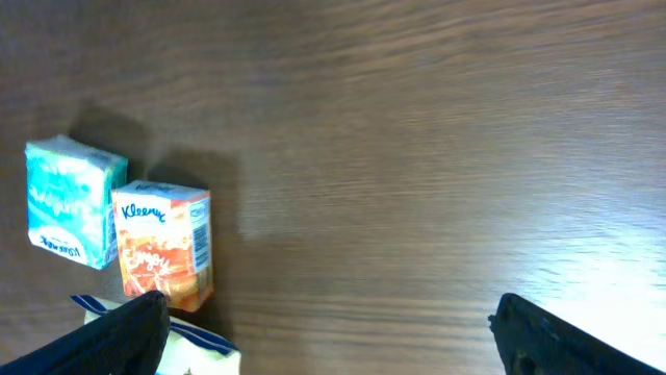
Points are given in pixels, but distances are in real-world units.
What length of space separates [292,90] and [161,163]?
0.10 m

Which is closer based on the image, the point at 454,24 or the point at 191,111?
the point at 454,24

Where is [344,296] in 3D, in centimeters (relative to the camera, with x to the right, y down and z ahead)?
(0.9, 6.9, 21.3)

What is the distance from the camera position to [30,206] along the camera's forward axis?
21.5cm

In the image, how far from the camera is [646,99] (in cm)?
15.2

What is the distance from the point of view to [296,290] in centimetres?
22.0

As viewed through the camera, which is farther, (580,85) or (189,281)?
(189,281)

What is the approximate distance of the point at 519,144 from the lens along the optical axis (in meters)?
0.17

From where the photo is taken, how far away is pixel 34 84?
223mm

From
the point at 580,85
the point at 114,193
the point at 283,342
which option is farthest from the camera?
the point at 283,342

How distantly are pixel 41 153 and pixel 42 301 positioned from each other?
0.15 metres

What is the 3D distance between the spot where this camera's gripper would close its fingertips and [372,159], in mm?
107

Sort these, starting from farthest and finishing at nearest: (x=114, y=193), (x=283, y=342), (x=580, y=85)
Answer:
1. (x=283, y=342)
2. (x=114, y=193)
3. (x=580, y=85)

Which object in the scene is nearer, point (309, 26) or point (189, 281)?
point (309, 26)

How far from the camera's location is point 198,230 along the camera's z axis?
0.20 metres

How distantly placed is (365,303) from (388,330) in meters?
0.02

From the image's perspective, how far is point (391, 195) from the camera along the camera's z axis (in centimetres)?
18.9

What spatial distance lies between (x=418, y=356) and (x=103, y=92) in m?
0.26

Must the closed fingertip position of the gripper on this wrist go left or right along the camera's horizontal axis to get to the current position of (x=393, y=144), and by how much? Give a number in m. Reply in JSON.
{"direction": "right", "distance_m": 0.035}

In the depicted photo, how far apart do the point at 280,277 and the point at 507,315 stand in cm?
15.5

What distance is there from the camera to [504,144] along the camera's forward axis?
0.558 ft

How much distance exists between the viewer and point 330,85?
0.594 ft

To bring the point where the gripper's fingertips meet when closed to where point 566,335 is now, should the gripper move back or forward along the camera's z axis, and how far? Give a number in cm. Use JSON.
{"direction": "back", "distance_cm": 2.6}

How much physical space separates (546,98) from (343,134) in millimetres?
101

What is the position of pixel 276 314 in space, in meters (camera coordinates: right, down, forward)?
(-0.036, 0.086, 0.228)

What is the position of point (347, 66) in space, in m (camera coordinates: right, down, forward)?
(0.009, -0.063, 0.177)

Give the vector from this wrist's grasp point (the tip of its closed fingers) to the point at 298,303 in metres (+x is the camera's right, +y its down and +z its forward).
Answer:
(-0.021, 0.042, 0.128)
